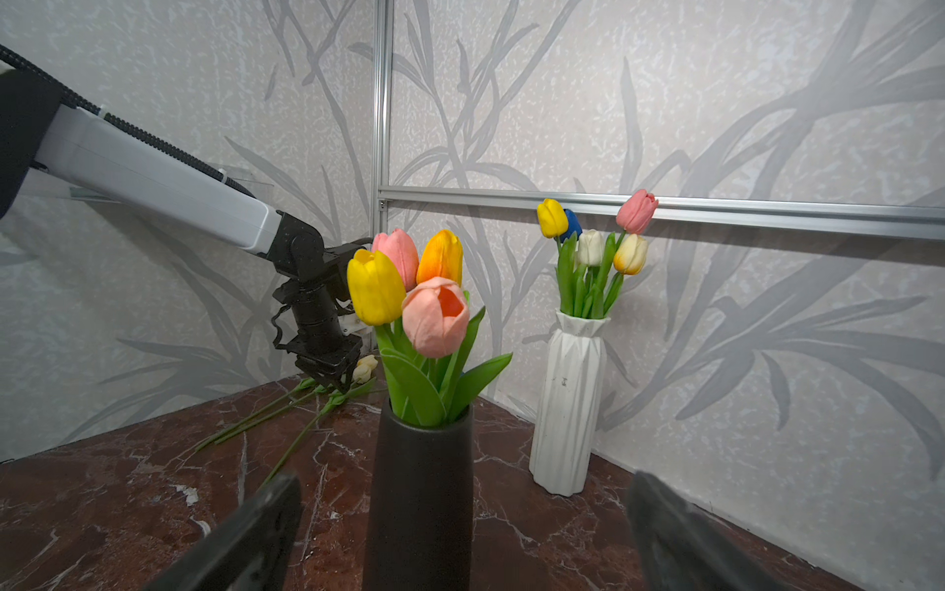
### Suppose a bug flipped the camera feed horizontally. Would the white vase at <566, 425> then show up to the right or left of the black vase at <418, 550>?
left

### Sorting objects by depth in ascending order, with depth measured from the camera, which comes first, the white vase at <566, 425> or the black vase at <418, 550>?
the black vase

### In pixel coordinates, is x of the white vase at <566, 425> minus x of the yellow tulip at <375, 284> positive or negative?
positive

